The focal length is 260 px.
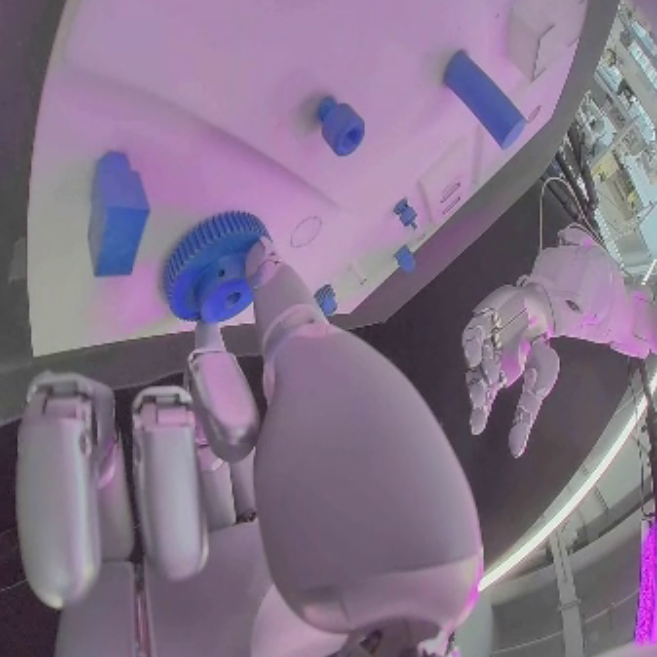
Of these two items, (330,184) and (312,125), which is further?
(330,184)

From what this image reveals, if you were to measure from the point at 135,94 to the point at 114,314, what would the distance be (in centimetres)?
9.2

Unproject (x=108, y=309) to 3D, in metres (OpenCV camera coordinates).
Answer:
(-0.105, -0.010, 0.098)

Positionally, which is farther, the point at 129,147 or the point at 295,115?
the point at 295,115

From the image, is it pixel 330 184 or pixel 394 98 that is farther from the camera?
pixel 330 184

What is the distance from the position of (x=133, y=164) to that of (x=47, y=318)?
0.072 meters

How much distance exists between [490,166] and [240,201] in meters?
0.299

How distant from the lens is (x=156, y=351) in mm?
161

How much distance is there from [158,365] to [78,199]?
0.479 ft

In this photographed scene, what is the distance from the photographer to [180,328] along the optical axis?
6.11 inches

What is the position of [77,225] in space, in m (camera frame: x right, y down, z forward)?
(-0.082, -0.031, 0.060)

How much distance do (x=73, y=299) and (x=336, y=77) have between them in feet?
0.410

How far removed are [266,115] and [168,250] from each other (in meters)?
0.065

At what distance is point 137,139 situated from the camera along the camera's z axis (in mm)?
58

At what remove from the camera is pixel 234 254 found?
0.379ft

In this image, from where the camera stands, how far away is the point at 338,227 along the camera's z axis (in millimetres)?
186

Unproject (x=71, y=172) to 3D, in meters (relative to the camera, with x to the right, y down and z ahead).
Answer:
(-0.072, -0.040, 0.048)

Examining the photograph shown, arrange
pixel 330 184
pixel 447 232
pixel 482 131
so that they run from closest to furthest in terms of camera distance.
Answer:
pixel 330 184
pixel 482 131
pixel 447 232

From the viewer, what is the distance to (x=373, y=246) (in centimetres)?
25.8

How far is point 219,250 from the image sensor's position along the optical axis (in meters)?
0.108

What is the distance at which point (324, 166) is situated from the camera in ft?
0.361

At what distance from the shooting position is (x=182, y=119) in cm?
6.4

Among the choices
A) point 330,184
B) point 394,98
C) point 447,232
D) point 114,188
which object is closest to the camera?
point 114,188
